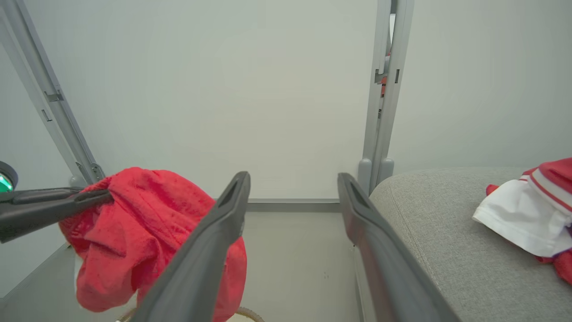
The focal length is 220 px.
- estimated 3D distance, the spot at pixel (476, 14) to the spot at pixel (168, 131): 89.6 cm
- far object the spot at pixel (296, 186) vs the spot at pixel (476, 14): the spot at pixel (296, 186)
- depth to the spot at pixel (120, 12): 55.0 cm
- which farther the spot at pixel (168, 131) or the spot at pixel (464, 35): the spot at pixel (168, 131)
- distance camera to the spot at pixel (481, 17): 49.5 cm
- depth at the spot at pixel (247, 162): 73.0 cm
